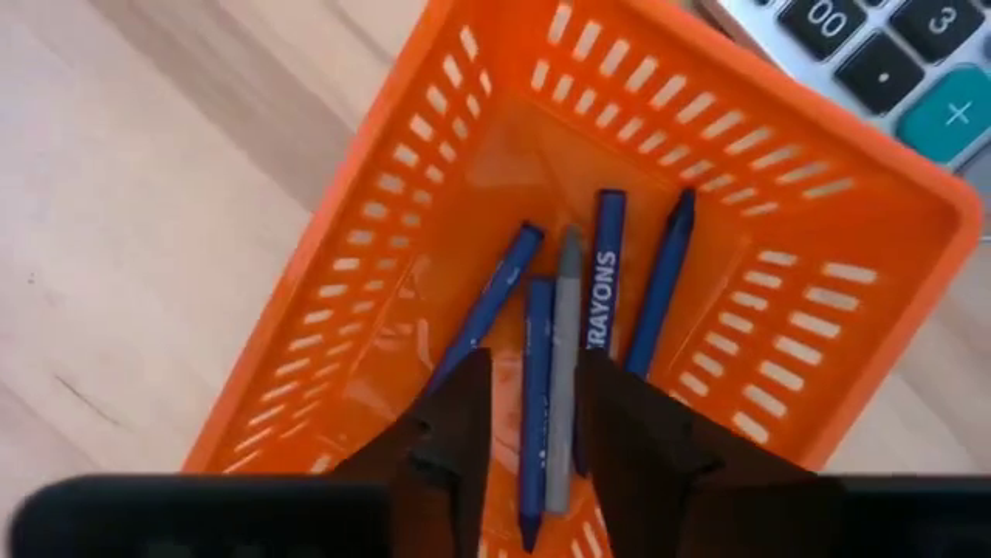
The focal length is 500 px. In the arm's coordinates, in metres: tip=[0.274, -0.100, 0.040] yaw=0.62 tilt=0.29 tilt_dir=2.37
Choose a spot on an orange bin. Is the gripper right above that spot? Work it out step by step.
Orange bin: at (555, 99)
Where the gripper would land: (534, 334)
Error right in the image ≈ 0.006 m
Error up in the image ≈ 0.067 m
Image right, in the arm's axes = (cos(yaw), sin(yaw)) = (cos(0.62), sin(0.62)) = (0.814, 0.581)
Image up, in the arm's axes = (-sin(yaw), cos(yaw)) = (-0.581, 0.814)
Move = error right × image right + error up × image up = 0.006 × (0.814, 0.581) + 0.067 × (-0.581, 0.814) = (-0.034, 0.058) m
Goal = tip + move = (0.274, -0.100) + (-0.034, 0.058) = (0.240, -0.042) m
Distance to move = √((-0.034)² + 0.058²) = 0.067 m
Lined up (within 0.02 m)? 0.067 ≥ 0.02, so no
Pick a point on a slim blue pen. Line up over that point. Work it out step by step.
Slim blue pen: at (524, 247)
Where the gripper would land: (534, 334)
Error right in the image ≈ -0.004 m
Error up in the image ≈ 0.026 m
Image right, in the arm's axes = (cos(yaw), sin(yaw)) = (cos(0.62), sin(0.62)) = (0.814, 0.581)
Image up, in the arm's axes = (-sin(yaw), cos(yaw)) = (-0.581, 0.814)
Move = error right × image right + error up × image up = -0.004 × (0.814, 0.581) + 0.026 × (-0.581, 0.814) = (-0.018, 0.019) m
Goal = tip + move = (0.274, -0.100) + (-0.018, 0.019) = (0.256, -0.081) m
Distance to move = √((-0.018)² + 0.019²) = 0.026 m
Lined up before the move (within 0.02 m)? 0.026 ≥ 0.02, so no
